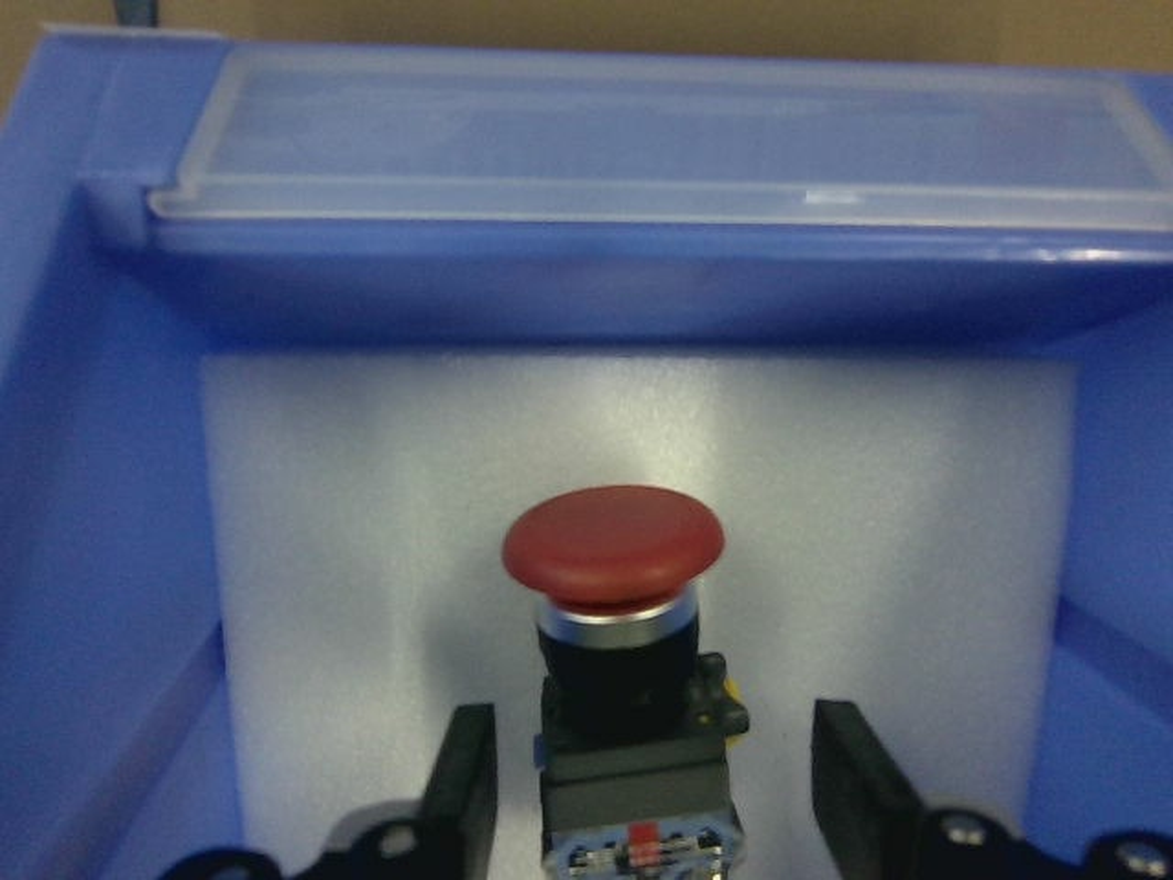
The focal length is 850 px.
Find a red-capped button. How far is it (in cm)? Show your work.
Position in the image: (609, 549)
Edges: (503, 550), (721, 550)
Size in pixels = 721 - 503 = 218 px
True size ≈ 3.8 cm
Depth = focal length · true size / size in pixels = 850 · 3.8 / 218 = 14.8 cm
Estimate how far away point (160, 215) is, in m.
0.12
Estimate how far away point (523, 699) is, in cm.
18.0
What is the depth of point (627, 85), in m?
0.14
